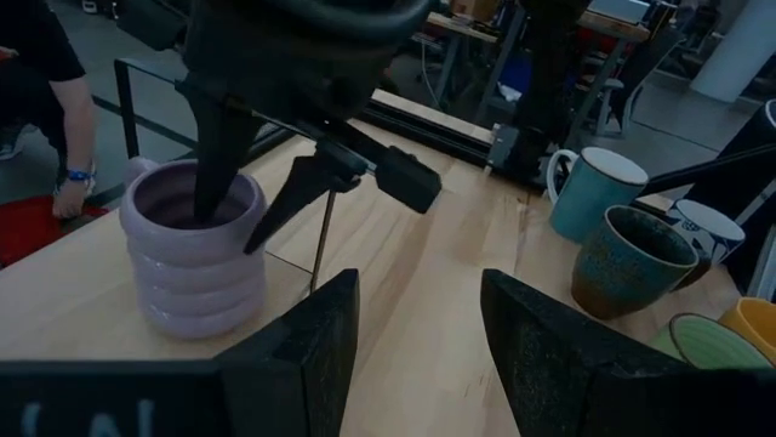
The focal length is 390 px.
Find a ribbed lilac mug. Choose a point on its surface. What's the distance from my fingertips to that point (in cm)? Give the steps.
Where the fingertips would meet: pixel (426, 291), depth ~ 11.0 cm
Ribbed lilac mug: pixel (195, 260), depth ~ 22.8 cm
Forward = object depth - fingertip depth = 22.8 - 11.0 = 11.8 cm
Right of the fingertips ~ -12.4 cm
Down from the fingertips ~ 0.3 cm
Distance = sqrt(forward**2 + right**2 + down**2) = sqrt(11.8**2 + (-12.4)**2 + 0.3**2) = 17.1 cm
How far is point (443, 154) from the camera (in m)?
0.713
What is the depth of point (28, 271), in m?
0.294
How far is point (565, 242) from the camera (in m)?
0.581
